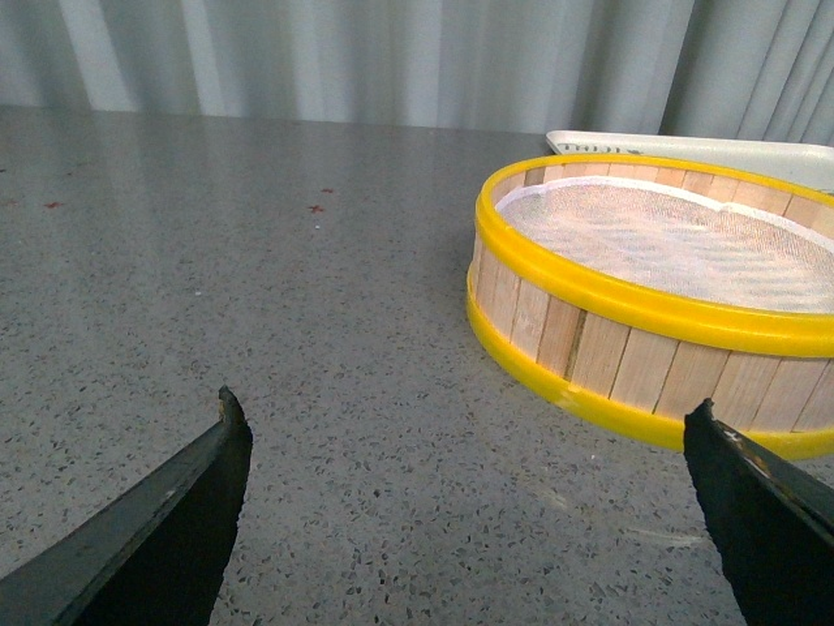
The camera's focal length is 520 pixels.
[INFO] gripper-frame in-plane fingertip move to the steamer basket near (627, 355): Right: 7.4 cm, down: 4.4 cm.
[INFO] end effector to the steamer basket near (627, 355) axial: 9.2 cm.
